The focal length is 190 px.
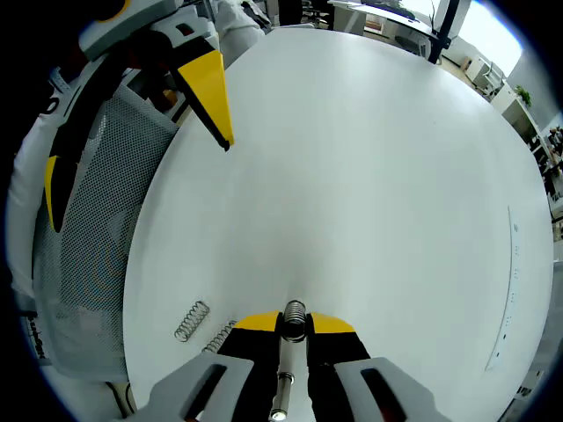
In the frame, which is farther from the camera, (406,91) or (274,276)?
(406,91)

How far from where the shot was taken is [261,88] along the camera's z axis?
220mm

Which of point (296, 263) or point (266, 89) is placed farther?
point (266, 89)

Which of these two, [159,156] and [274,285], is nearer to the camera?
[274,285]

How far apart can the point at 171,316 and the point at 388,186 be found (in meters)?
0.270

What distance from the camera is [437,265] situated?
150 millimetres

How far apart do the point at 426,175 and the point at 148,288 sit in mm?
355

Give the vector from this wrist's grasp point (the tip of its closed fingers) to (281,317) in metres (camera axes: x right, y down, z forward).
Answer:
(-0.009, -0.008, -0.026)

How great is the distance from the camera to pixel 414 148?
183 mm

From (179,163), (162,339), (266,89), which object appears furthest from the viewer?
(266,89)

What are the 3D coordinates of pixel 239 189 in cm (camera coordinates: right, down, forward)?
(-5.1, -3.6, 18.2)

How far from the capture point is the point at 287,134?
0.194 meters

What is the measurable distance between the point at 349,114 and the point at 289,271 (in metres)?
0.200

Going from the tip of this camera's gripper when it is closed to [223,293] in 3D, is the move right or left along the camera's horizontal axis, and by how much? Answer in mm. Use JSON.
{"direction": "left", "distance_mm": 66}

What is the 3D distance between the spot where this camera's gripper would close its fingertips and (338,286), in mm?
49

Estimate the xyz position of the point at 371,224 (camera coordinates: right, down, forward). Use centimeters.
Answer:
(7.8, -0.1, 16.6)

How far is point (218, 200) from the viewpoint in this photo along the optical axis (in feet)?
0.593

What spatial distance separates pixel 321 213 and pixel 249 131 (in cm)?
13.1

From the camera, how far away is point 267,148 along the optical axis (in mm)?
192

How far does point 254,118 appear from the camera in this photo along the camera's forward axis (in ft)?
0.671

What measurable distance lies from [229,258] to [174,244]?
68mm

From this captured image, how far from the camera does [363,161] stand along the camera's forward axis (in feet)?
0.596

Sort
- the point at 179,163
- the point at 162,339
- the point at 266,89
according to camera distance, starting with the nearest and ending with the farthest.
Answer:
the point at 162,339 → the point at 179,163 → the point at 266,89

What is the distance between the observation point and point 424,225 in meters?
0.161

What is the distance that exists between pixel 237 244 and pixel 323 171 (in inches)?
4.33

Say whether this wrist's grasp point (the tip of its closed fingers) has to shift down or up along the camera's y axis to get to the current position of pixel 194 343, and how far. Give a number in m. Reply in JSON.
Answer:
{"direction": "down", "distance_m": 0.061}

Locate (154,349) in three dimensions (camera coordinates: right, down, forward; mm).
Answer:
(-166, 153, 145)
